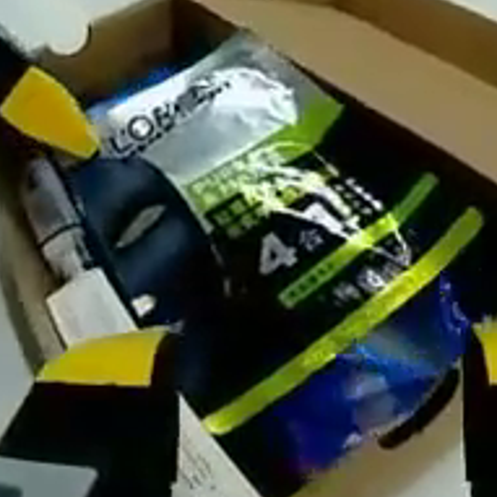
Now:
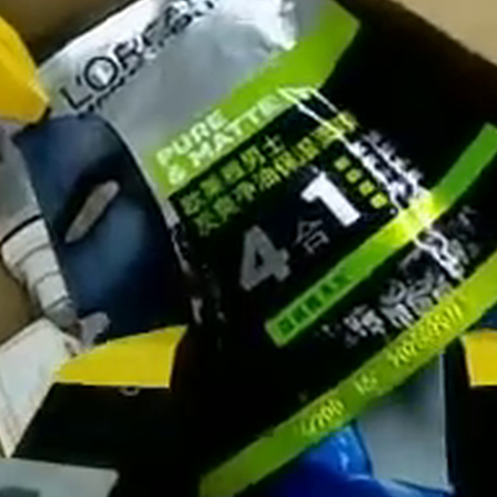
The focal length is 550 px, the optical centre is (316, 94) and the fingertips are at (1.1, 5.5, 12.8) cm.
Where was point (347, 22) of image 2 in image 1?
[332, 105]
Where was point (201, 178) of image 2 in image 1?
[229, 202]
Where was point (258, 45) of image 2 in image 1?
[268, 118]
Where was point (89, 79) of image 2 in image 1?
[131, 132]
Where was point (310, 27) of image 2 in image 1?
[306, 107]
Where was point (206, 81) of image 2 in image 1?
[229, 139]
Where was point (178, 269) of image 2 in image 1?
[213, 261]
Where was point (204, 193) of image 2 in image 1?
[232, 212]
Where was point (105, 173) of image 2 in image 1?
[152, 198]
